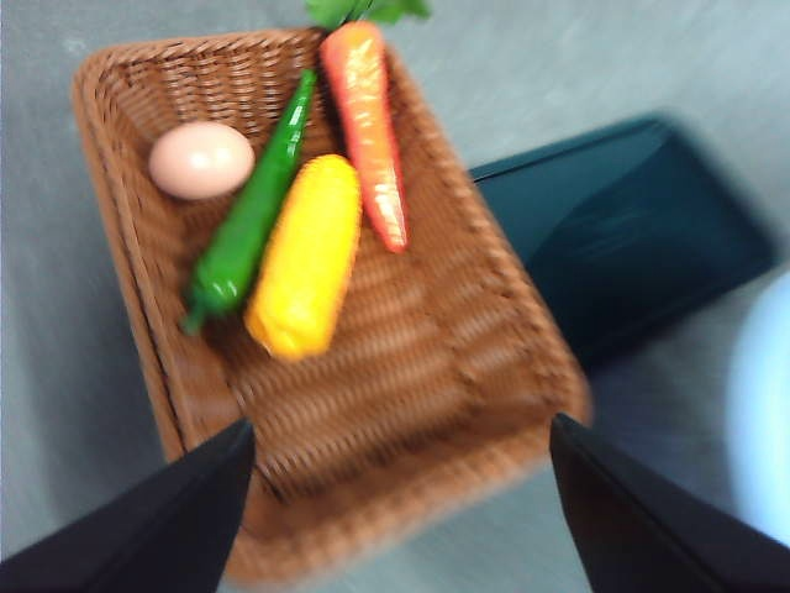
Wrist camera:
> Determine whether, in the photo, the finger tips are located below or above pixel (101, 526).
above
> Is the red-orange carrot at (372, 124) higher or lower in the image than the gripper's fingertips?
higher
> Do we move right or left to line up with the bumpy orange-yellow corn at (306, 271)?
left
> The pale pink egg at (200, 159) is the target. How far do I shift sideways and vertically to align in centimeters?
11.9 to the left, 3.1 up
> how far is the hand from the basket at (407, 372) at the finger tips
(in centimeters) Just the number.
21.0
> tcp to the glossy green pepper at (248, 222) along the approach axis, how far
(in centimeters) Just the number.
20.9
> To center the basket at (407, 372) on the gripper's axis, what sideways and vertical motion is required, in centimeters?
0.1 to the right, 8.7 down
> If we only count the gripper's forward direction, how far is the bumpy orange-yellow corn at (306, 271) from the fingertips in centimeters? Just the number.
17.7
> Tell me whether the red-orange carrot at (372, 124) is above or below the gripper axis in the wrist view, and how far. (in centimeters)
5.0 up
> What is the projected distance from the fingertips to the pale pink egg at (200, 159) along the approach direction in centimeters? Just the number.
22.7
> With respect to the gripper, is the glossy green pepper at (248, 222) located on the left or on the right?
left
